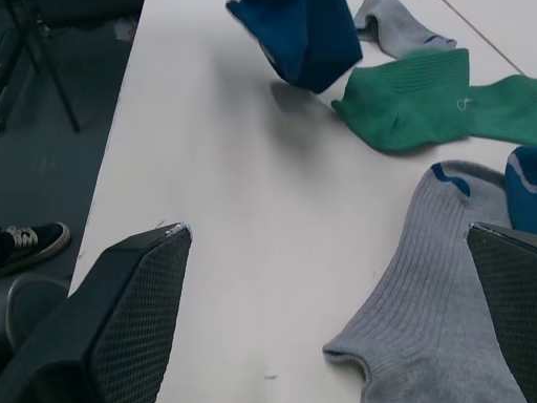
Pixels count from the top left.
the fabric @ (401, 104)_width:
10.8 centimeters
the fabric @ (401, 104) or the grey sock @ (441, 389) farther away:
The fabric
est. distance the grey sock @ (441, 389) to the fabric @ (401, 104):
21.8 centimeters
